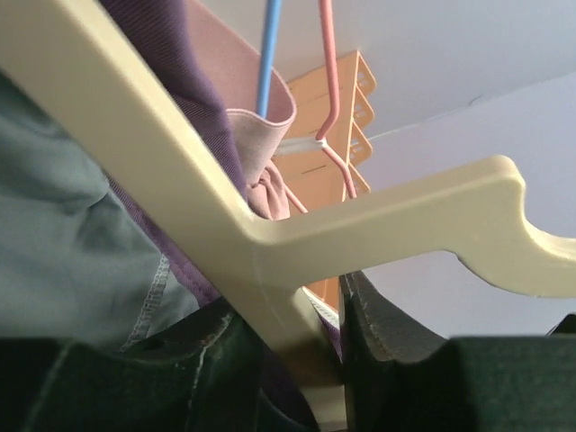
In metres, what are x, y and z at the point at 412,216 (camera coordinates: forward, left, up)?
(0.072, -0.024, 0.000)

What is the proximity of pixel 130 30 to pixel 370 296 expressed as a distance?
9.5 cm

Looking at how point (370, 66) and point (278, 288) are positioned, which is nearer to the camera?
point (278, 288)

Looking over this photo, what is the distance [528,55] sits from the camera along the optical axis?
0.67 meters

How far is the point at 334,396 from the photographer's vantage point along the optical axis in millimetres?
120

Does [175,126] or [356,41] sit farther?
[356,41]

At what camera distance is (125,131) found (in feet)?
0.21

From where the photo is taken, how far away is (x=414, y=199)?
0.07 m

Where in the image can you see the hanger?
(373, 229)

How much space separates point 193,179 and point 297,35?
61.2 centimetres

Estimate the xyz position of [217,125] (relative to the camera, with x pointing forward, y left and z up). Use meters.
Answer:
(0.123, 0.021, 0.028)

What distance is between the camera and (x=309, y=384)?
11.5cm

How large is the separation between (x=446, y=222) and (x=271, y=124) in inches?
3.14

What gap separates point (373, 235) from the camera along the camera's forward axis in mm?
75

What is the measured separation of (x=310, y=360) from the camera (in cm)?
10.7

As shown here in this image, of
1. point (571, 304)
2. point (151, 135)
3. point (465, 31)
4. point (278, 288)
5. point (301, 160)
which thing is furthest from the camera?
point (571, 304)

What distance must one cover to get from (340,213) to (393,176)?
3.001ft

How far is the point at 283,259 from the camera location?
0.08 meters
